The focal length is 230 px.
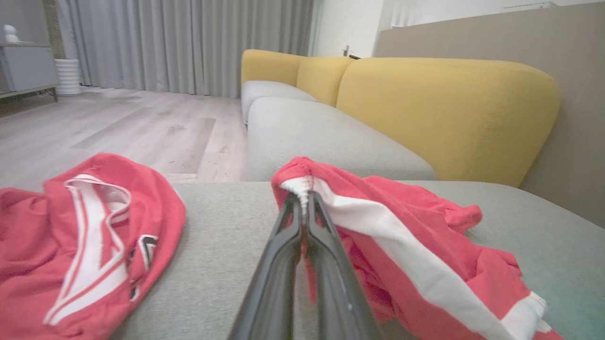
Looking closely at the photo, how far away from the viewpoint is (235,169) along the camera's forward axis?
128.1 cm

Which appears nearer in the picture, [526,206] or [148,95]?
[526,206]

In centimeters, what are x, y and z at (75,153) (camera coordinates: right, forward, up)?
(-121.5, 118.6, 14.6)

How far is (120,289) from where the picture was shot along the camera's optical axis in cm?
16.6

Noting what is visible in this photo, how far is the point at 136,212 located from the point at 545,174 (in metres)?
1.13

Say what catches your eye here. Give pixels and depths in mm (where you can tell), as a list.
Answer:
- bunched white hem [298, 185]
- grey curtains [189, 43]: 2951 mm
- yellow backrest [449, 108]: 773 mm
- wooden floor [142, 128]: 1683 mm

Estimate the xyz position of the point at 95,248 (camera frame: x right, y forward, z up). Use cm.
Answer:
(-17.5, 18.8, -5.7)

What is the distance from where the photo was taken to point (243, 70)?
2640mm

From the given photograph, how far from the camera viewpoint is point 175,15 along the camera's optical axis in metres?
2.78

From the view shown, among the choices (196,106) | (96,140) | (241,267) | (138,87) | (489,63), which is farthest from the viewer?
(138,87)

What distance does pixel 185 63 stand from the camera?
3.04 m

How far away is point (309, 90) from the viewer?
215.7 cm

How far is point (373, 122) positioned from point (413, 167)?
53.4 centimetres

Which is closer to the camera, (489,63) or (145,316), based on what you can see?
(145,316)

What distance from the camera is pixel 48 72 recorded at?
6.125ft

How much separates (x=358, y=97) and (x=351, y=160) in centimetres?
84.7

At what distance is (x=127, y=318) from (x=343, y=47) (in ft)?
8.37

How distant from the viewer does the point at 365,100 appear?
1287mm
